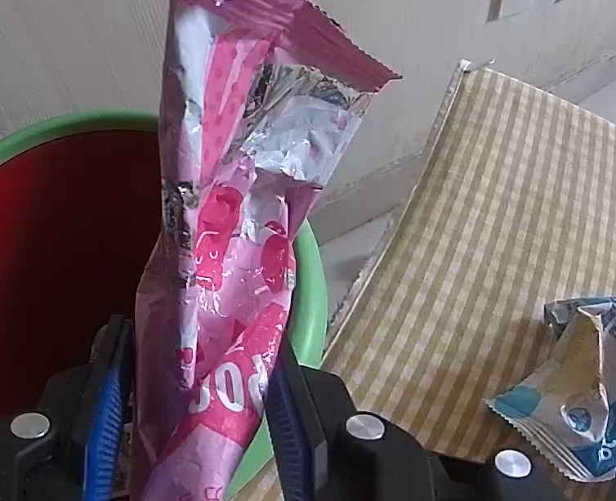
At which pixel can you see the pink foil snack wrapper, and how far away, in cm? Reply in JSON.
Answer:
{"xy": [231, 280], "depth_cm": 10.3}

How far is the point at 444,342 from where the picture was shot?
0.234 m

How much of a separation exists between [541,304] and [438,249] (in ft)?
0.208

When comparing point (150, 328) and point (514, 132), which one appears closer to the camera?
point (150, 328)

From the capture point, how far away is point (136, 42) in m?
0.384

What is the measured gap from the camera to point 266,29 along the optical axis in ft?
0.314

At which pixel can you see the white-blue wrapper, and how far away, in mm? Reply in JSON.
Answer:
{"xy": [570, 395], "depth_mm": 190}

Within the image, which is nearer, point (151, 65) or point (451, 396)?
point (451, 396)

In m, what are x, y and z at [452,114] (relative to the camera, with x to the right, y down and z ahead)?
(0.098, -0.086, 0.314)

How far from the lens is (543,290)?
0.244 m

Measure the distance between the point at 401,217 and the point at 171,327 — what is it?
201mm

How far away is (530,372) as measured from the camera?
22.2 cm

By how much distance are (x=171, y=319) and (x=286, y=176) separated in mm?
41

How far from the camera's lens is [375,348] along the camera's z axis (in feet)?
0.763

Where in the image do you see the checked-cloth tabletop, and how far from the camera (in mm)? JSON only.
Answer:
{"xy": [558, 231], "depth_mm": 263}

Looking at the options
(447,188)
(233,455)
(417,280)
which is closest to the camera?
(233,455)

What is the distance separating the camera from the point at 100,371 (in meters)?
0.089

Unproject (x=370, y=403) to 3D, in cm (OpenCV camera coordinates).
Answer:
(3.0, 6.8, 21.9)

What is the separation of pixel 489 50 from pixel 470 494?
71.9 cm

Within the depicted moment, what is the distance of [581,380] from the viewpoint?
7.49 inches
